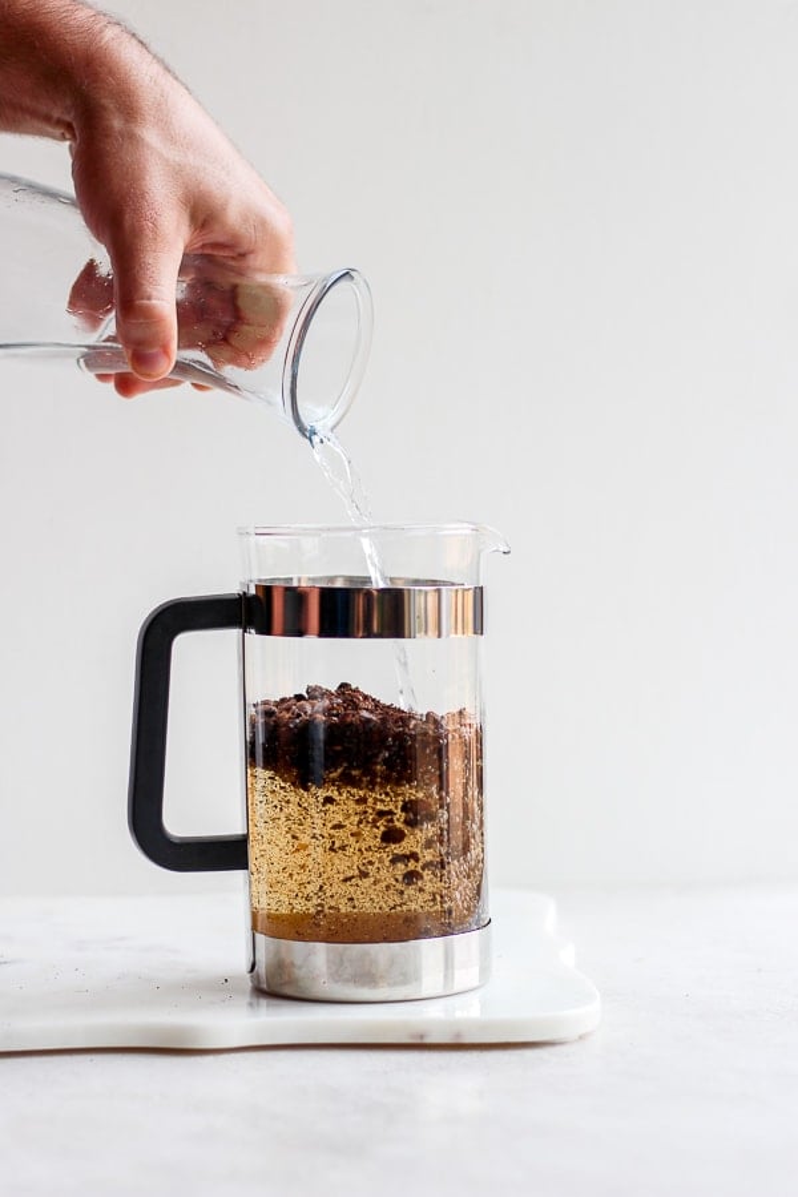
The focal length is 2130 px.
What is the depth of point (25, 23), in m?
0.893
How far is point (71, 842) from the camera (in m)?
1.127
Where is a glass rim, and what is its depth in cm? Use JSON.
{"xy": [361, 528], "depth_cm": 84.7}
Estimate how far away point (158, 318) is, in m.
0.803
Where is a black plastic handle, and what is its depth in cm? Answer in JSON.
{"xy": [154, 736], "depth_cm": 87.8}
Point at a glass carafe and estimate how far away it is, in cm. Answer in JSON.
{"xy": [346, 756], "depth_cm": 83.6}
